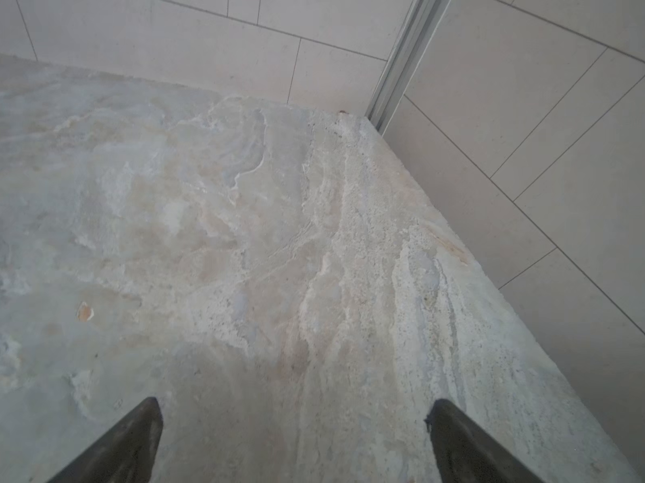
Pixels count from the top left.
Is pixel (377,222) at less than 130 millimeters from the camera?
nope
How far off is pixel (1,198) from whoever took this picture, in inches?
Roughly 6.5 inches from the viewpoint.
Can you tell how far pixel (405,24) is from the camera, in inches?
It's roughly 15.7 inches from the lens.
